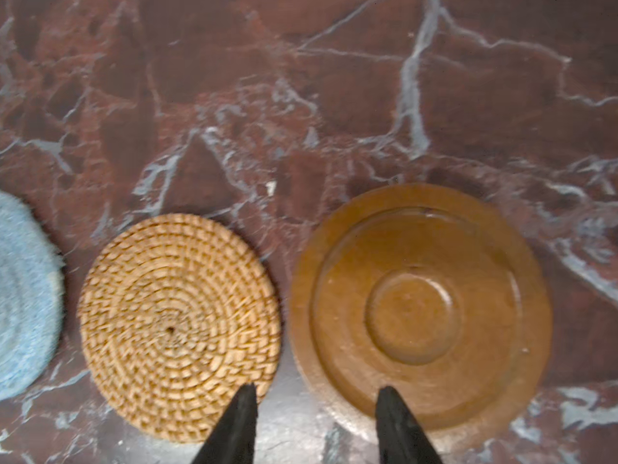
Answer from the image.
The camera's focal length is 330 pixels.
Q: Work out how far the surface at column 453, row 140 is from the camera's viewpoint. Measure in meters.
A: 0.145
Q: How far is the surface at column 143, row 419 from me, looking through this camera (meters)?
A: 0.173
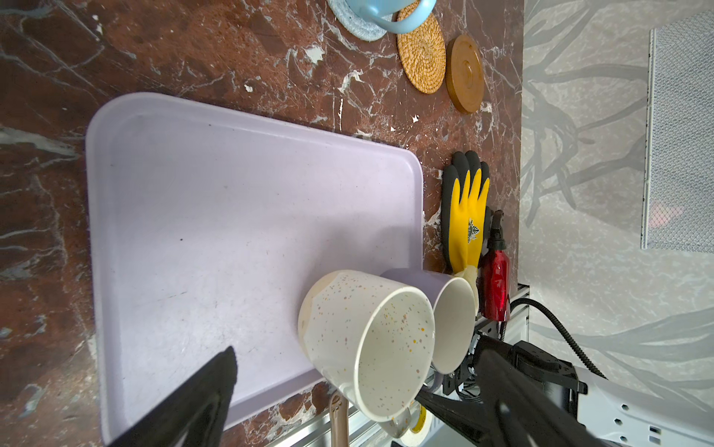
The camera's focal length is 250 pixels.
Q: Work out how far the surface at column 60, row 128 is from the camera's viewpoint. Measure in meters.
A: 0.140
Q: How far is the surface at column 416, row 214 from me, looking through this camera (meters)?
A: 0.337
